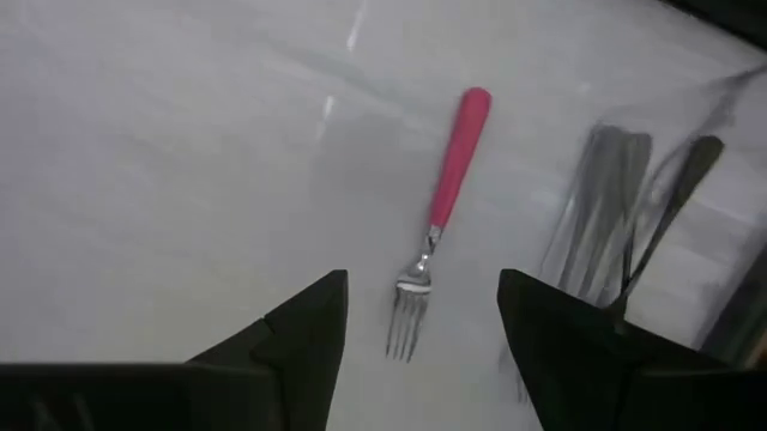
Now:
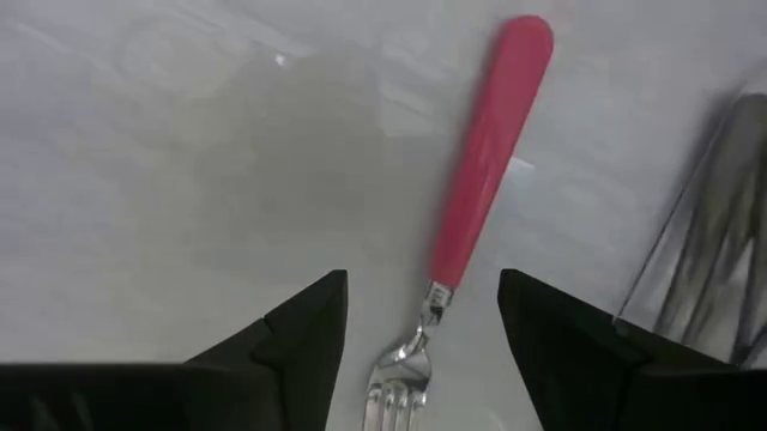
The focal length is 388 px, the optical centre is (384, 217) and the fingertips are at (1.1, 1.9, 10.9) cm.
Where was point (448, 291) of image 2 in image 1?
[440, 230]
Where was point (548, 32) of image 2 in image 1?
[489, 97]
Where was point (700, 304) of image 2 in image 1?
[590, 268]
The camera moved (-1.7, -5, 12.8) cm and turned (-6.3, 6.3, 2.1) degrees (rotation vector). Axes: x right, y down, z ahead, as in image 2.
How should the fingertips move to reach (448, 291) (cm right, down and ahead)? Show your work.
Match in image 1: (440, 230)
Lens distortion: small
Corrected for the turn = (440, 230) rotated by (6.3, -6.3, -2.1) degrees = (397, 186)
Parallax in y = 186 - 291 = -105 px
Pixels from centre = 186 - 217 = -31 px
Depth = (focal length · move down - pixels from centre · move ahead) / parallax = (388 · (-5) - (-31) · 12.8) / (-105) = (-1940 - (-396.8)) / (-105) = -1543.2 / (-105) = 14.7 cm
Right of the camera = (x - centre x) · depth / focal length = (448 - 384) · 14.7 / 388 = 2.4 cm
Down from the camera = (y - centre y) · depth / focal length = (291 - 217) · 14.7 / 388 = 2.8 cm
Offset = (right, down, depth) - fingertips = (2.4, 2.8, 14.7) - (1.1, 1.9, 10.9) = (1.3, 0.9, 3.8) cm
Is that point where the fingertips would close? no
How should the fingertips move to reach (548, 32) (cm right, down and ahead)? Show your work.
Match in image 1: (489, 97)
Lens distortion: small
Corrected for the turn = (489, 97) rotated by (6.3, -6.3, -2.1) degrees = (442, 49)
Parallax in x = 442 - 548 = -106 px
Pixels from centre = 442 - 384 = 58 px
Depth = (focal length · move right - pixels from centre · move ahead) / parallax = (388 · (-1.7) - 58 · 12.8) / (-106) = (-659.6 - 742.4) / (-106) = -1402 / (-106) = 13.2 cm
Right of the camera = (x - centre x) · depth / focal length = (548 - 384) · 13.2 / 388 = 5.6 cm
Down from the camera = (y - centre y) · depth / focal length = (32 - 217) · 13.2 / 388 = -6.3 cm
Offset = (right, down, depth) - fingertips = (5.6, -6.3, 13.2) - (1.1, 1.9, 10.9) = (4.5, -8.2, 2.3) cm
Is that point where the fingertips would close? no
